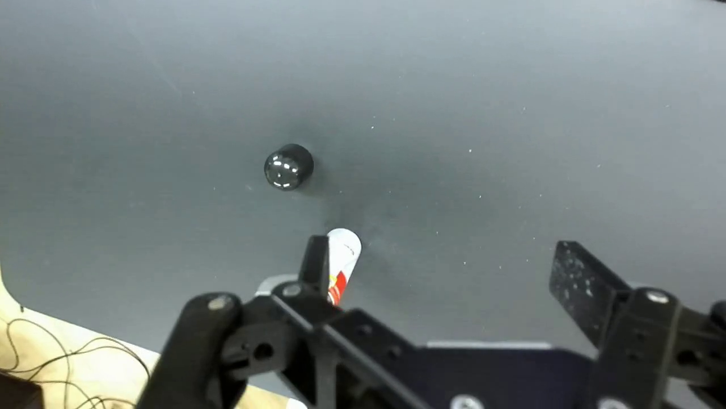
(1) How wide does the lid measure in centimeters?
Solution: 6.4cm
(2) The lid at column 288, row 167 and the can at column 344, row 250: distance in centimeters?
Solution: 12.4cm
